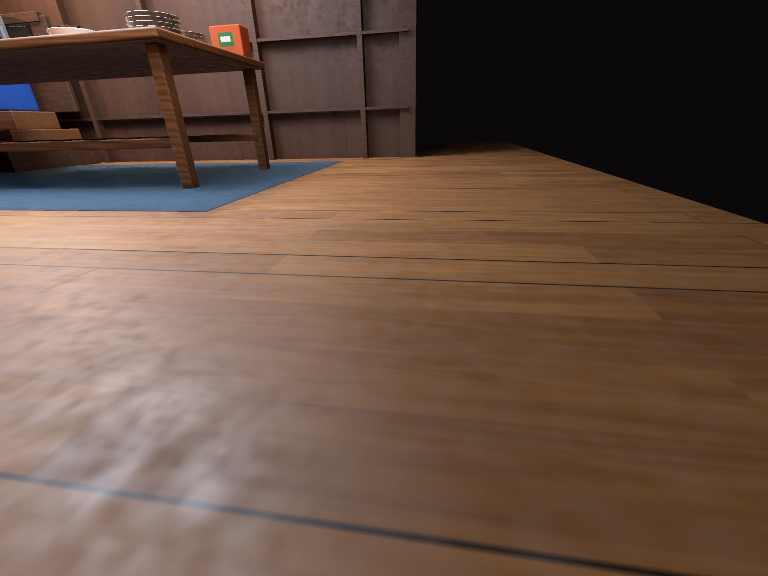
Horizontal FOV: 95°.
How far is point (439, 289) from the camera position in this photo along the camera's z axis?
2.317 ft

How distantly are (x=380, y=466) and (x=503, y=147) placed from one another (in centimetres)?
479.9

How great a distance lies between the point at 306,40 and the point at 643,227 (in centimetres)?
342.8

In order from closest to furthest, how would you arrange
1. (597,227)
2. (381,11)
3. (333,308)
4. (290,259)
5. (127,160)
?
(333,308)
(290,259)
(597,227)
(381,11)
(127,160)

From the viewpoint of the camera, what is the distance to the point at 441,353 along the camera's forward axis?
0.51 metres

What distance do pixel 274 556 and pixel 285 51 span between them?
13.229 ft

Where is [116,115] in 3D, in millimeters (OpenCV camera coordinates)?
(-2936, -1893, 3876)

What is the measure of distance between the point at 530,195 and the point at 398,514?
60.43 inches

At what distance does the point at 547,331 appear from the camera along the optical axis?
1.820ft

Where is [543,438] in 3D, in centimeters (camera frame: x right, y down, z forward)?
(16.6, 15.7, 36.9)

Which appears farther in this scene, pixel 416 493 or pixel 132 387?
pixel 132 387

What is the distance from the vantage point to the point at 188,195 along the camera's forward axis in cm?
179.0

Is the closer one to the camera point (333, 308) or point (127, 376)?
point (127, 376)

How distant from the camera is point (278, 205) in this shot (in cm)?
152.2

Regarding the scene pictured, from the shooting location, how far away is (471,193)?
1.65 m

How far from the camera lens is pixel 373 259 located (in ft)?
2.87

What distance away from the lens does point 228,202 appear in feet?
5.20

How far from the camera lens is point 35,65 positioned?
2.20 metres

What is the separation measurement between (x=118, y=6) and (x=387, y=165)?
3166 mm

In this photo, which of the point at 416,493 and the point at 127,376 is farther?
the point at 127,376

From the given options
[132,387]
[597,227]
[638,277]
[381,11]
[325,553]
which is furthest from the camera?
[381,11]

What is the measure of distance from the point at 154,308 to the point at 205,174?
2327 millimetres

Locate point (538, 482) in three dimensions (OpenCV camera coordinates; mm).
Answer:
(142, 178, 324)
